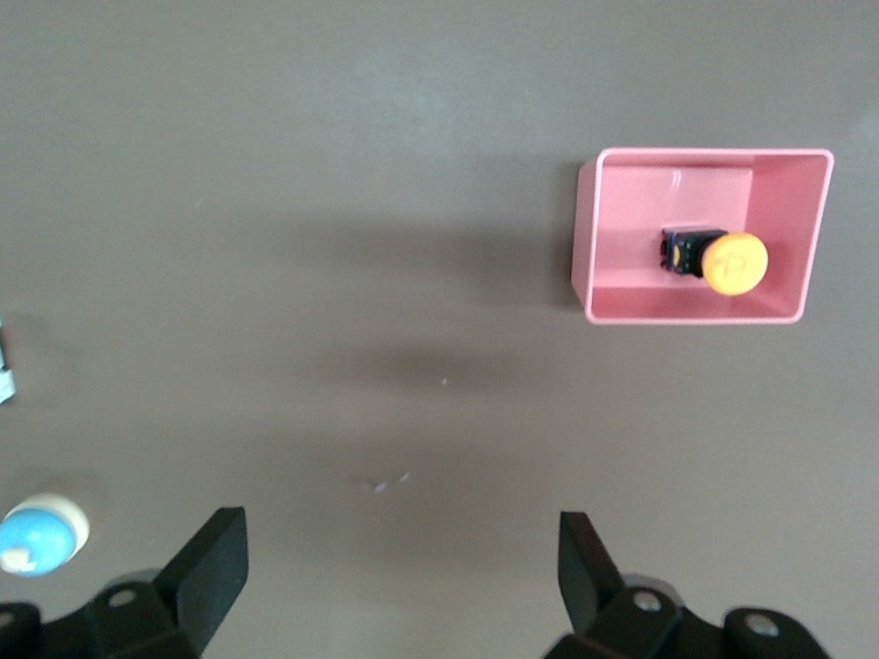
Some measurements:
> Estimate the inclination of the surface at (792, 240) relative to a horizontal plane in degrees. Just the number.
86
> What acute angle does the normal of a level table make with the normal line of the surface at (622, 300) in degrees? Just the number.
83
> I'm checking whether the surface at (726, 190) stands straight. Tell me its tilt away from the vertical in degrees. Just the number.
88
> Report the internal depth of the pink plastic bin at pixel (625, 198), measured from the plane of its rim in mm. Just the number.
68
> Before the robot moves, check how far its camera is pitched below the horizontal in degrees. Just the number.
74
